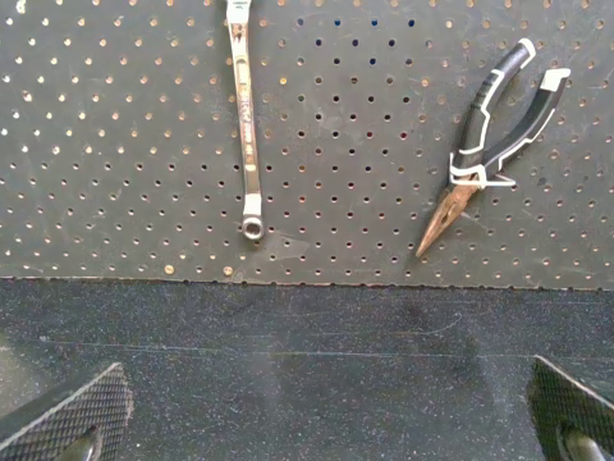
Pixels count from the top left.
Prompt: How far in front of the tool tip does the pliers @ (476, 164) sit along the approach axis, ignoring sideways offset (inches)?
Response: 9.2 inches

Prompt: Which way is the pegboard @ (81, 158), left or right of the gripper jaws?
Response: left

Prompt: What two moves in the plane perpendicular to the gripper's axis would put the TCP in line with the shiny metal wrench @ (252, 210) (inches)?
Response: left by 2.7 inches / down by 2.4 inches

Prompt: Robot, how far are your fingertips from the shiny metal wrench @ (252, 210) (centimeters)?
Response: 25.0 centimeters

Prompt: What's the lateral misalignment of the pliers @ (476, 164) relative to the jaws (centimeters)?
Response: right by 10.2 centimeters

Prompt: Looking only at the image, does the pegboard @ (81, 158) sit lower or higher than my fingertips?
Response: higher

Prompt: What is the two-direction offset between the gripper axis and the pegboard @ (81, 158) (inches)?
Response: left by 8.2 inches / down by 0.9 inches

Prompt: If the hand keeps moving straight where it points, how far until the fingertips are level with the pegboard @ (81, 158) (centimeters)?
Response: 24.3 centimeters

